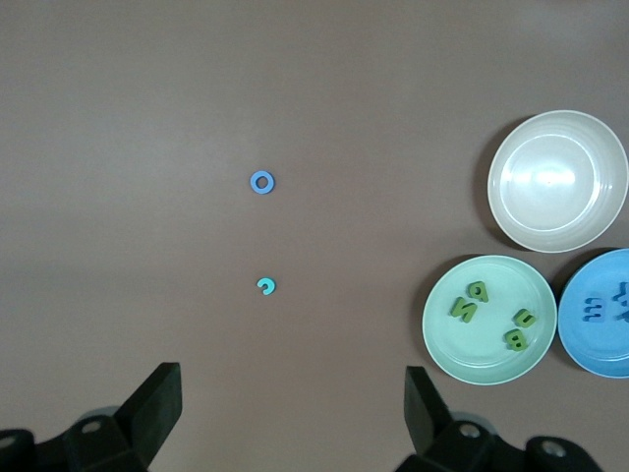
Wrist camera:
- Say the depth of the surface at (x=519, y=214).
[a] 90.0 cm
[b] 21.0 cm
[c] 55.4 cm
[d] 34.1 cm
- c
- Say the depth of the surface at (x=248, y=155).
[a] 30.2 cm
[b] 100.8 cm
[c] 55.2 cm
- c
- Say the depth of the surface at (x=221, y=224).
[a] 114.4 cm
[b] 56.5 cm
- b
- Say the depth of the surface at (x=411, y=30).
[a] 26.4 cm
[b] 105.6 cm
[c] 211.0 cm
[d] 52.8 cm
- d
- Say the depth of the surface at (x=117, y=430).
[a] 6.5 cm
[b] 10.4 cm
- b
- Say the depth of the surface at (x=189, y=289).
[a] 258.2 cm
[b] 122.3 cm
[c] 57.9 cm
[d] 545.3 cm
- c
